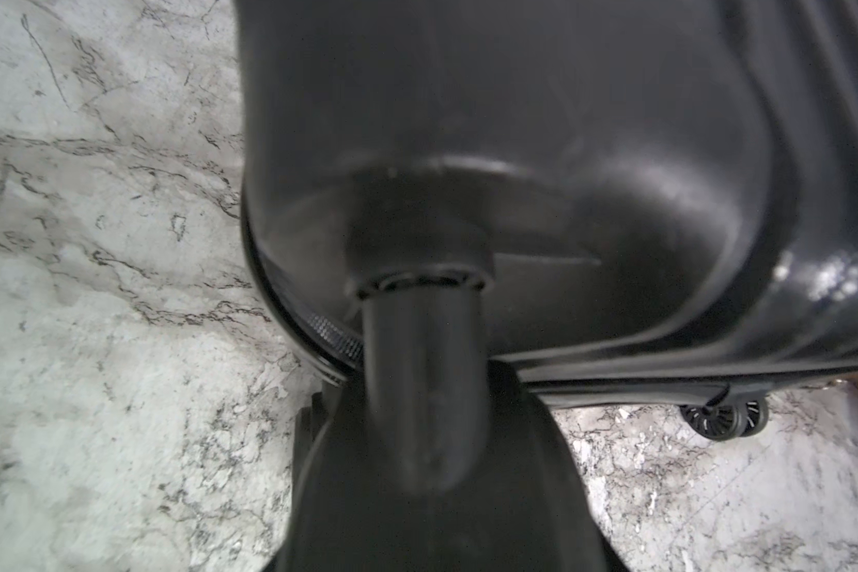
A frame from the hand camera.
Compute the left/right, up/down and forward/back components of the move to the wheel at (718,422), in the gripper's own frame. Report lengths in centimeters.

right 22.8 centimeters, then down 14.3 centimeters, then forward 13.6 centimeters

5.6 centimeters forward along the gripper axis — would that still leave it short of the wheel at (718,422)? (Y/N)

Y

